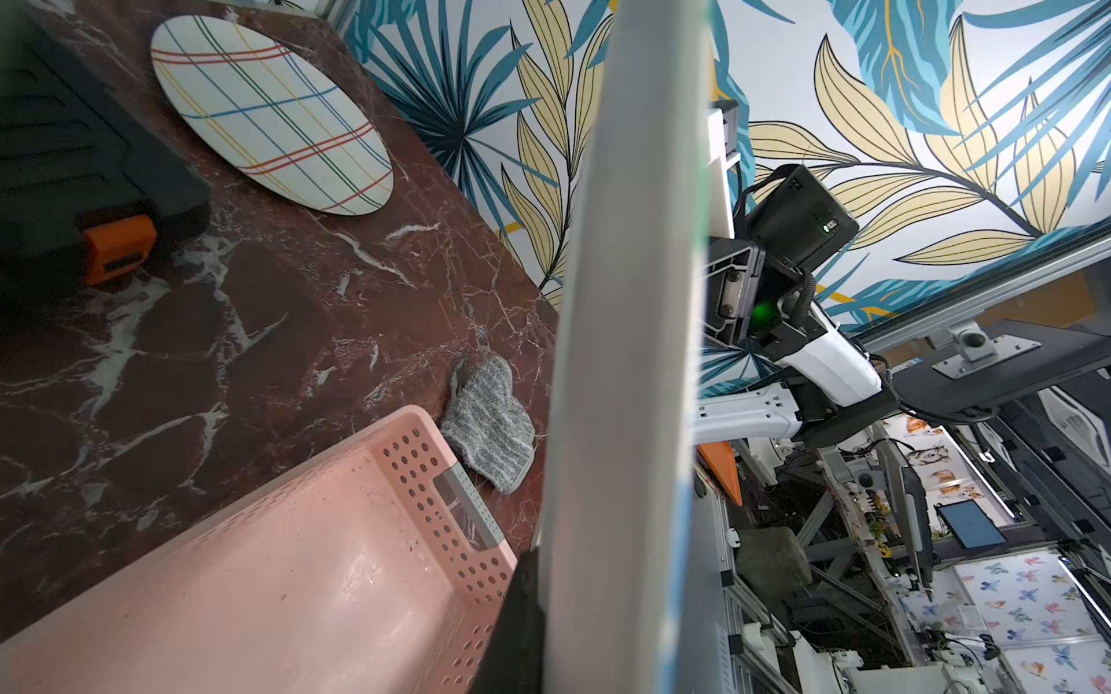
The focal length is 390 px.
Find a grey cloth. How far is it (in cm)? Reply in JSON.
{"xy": [489, 421], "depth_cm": 48.3}
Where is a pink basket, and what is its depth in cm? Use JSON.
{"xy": [239, 571], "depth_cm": 27.4}
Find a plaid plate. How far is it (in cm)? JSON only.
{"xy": [271, 113], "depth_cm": 46.9}
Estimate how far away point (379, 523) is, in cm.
36.1
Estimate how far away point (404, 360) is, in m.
0.468
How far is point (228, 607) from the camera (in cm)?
26.3
